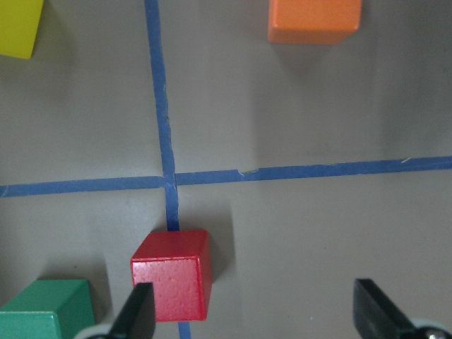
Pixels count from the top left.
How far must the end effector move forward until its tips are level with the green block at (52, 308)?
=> 7.3 centimetres.
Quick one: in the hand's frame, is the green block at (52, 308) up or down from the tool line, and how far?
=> Down 5.3 centimetres.
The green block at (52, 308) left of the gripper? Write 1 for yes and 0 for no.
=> 1
